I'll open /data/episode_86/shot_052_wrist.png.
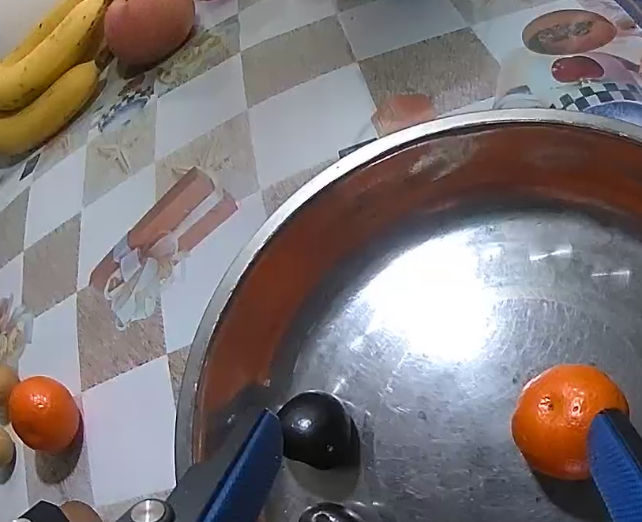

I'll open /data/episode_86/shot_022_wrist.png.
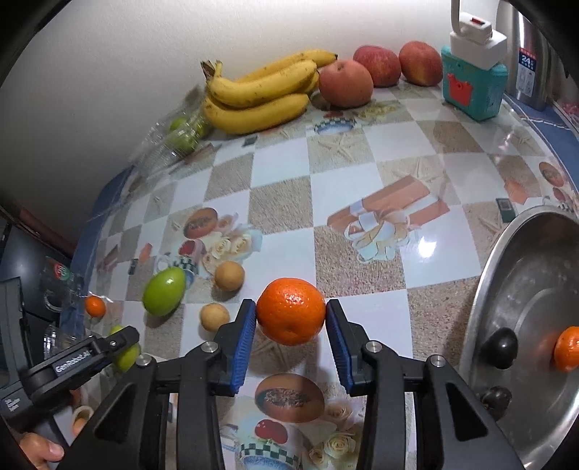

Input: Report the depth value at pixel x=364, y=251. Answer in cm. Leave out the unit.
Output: 16.2
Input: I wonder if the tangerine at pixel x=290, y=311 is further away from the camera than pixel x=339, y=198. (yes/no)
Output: no
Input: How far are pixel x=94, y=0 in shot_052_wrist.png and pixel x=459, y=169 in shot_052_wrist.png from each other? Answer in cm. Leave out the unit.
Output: 33.4
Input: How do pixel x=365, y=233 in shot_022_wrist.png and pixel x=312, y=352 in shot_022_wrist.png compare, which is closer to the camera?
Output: pixel x=312, y=352 in shot_022_wrist.png
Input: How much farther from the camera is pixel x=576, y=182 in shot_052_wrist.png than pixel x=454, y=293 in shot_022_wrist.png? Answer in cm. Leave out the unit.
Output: 4.2
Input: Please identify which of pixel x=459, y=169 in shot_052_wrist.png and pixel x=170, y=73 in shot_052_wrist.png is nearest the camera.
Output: pixel x=459, y=169 in shot_052_wrist.png
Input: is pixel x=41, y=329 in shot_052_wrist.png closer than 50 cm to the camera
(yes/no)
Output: yes
